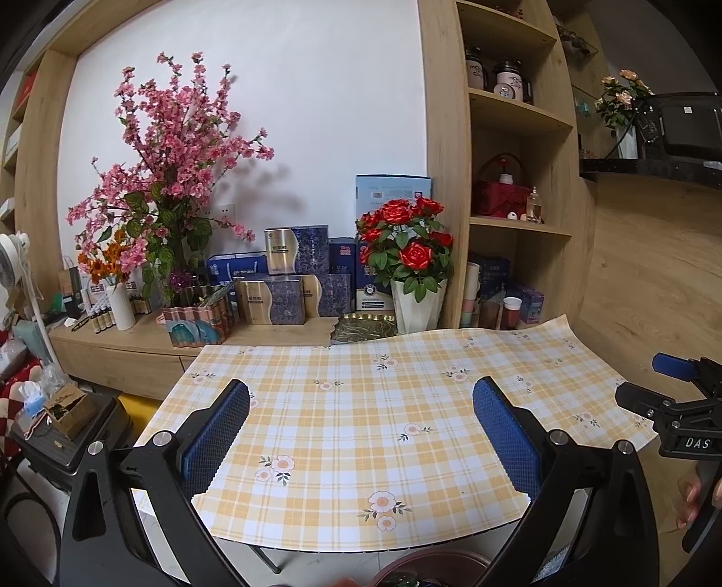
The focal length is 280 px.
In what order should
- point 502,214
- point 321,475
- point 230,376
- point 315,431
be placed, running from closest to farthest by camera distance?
point 321,475 < point 315,431 < point 230,376 < point 502,214

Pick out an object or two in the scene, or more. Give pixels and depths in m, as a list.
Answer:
- tablecloth (361,407): 0.535 m

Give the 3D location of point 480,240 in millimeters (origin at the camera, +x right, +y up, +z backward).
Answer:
(501, 244, -1048)

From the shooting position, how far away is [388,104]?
880 mm

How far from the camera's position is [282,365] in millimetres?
669

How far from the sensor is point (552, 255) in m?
0.818

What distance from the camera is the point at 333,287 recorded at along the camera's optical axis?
3.165 ft

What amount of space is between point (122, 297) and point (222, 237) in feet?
1.715

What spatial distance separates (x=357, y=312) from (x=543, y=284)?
730 millimetres

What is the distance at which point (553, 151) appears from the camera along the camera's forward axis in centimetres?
70.2

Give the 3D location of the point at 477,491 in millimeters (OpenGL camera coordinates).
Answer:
(183, -296, -327)

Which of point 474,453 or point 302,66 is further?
point 302,66

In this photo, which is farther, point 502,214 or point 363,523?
point 502,214

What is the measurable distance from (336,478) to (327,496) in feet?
0.118

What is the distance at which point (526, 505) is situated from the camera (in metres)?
0.279

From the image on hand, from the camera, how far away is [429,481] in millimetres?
359

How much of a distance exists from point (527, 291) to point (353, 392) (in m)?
0.777

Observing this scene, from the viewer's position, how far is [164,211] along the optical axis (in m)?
0.768
